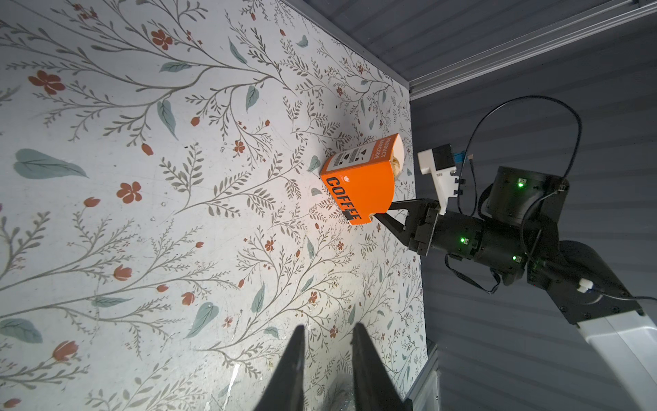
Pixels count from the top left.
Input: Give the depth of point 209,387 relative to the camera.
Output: 22.7 cm
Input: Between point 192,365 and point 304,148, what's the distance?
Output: 26.4 cm
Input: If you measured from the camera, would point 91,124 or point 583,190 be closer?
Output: point 91,124
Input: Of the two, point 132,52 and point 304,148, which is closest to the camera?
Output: point 132,52
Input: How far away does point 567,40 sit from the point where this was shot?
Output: 47.8 cm
